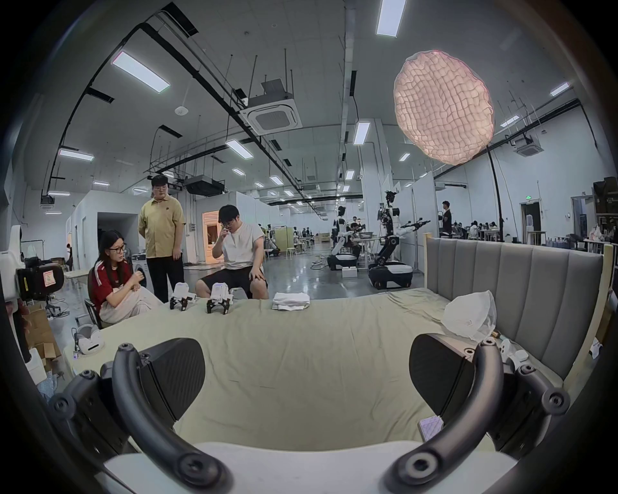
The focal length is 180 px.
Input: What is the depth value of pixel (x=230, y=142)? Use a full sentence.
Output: The camera's distance to pixel (x=230, y=142) comes out to 3.81 meters.
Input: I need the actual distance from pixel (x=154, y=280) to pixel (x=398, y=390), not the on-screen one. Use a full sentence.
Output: The estimated distance from pixel (x=398, y=390) to pixel (x=154, y=280) is 2.33 meters.
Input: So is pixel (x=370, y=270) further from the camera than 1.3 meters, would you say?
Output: Yep.
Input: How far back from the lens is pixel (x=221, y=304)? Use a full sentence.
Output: From the lens, pixel (x=221, y=304) is about 1.03 meters away.
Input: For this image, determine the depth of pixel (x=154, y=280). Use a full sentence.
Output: The scene depth at pixel (x=154, y=280) is 1.56 meters.
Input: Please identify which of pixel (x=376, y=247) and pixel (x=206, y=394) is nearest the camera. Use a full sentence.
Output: Looking at pixel (x=376, y=247) and pixel (x=206, y=394), what sits nearer the lens is pixel (x=206, y=394).
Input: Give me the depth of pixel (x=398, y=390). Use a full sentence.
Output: The range from the camera to pixel (x=398, y=390) is 0.36 meters.
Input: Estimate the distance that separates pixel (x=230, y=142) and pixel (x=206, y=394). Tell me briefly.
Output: Straight-line distance, pixel (x=230, y=142) to pixel (x=206, y=394): 4.89 meters.
